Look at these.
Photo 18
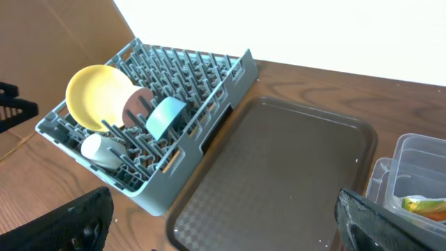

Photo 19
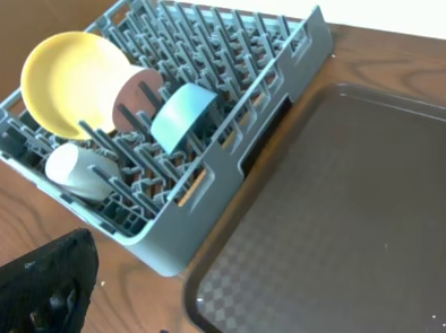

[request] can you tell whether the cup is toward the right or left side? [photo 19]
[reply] left
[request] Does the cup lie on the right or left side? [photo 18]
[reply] left
